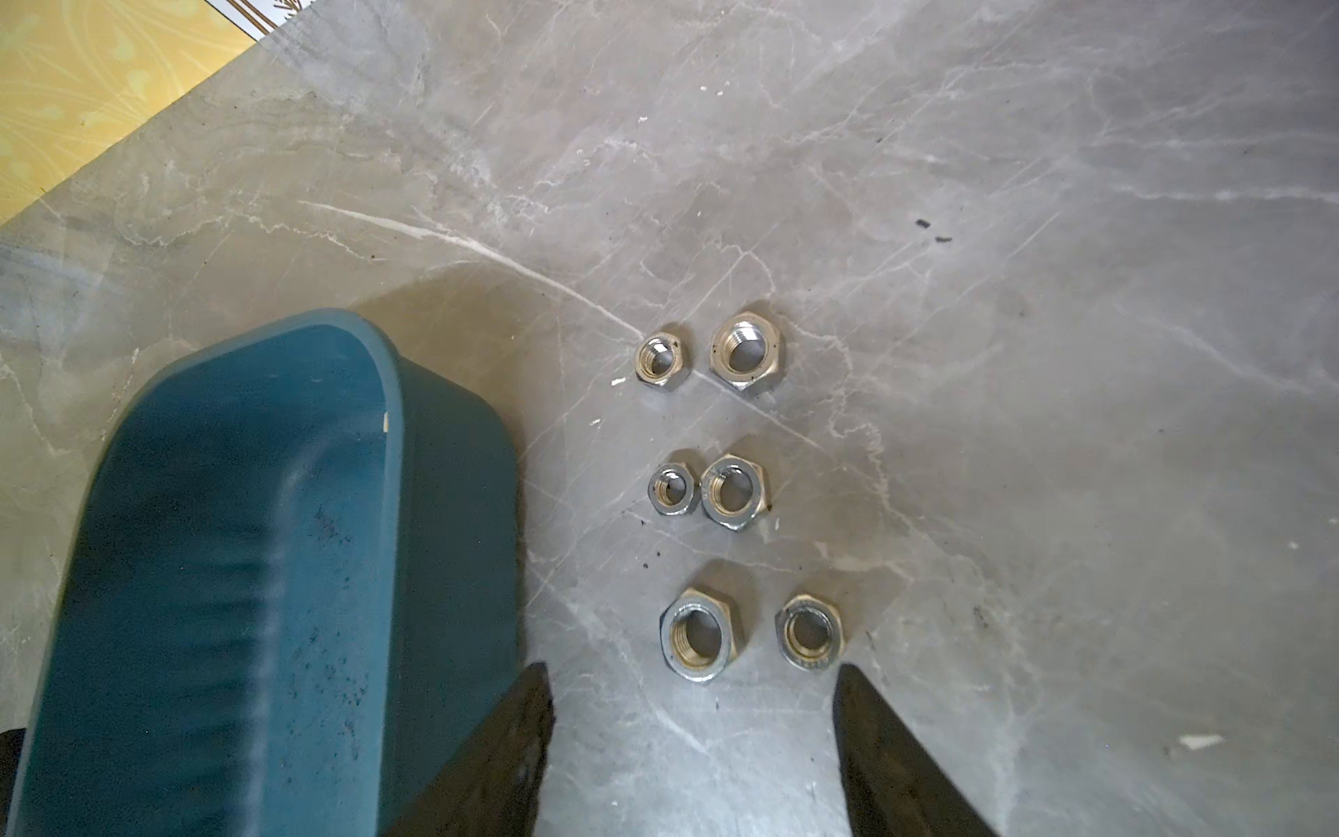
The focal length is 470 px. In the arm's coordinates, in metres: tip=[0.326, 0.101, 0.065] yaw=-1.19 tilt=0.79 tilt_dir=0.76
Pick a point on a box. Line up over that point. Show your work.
Box: at (219, 545)
Going straight down, the gripper lands at: (752, 640)
Gap right in the image ~ -0.231 m
Gap up in the image ~ 0.026 m
Image right, in the arm's axes = (cos(yaw), sin(yaw)) = (cos(-1.19), sin(-1.19)) = (0.372, -0.928)
Image up, in the arm's axes = (-sin(yaw), cos(yaw)) = (0.928, 0.372)
Move = gap right * image right + gap up * image up = -0.231 * (0.372, -0.928) + 0.026 * (0.928, 0.372) = (-0.062, 0.224) m
New position = tip + move = (0.326, 0.101) + (-0.062, 0.224) = (0.264, 0.325) m
Length of the move = sqrt((-0.062)**2 + 0.224**2) = 0.232 m
Lined up before the move (within 0.02 m)? 0.232 >= 0.02, so no
